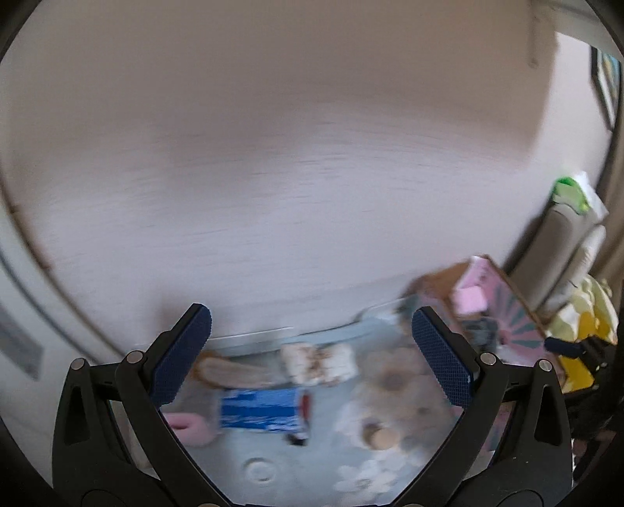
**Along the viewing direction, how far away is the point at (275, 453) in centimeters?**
25.5

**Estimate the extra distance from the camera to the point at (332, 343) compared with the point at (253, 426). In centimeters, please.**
11.2

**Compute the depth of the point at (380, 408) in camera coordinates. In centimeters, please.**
31.8

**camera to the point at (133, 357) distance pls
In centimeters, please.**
6.3

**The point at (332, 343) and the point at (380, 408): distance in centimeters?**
14.4

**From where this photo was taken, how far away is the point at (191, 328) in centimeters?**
8.8

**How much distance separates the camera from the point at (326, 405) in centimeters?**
32.0

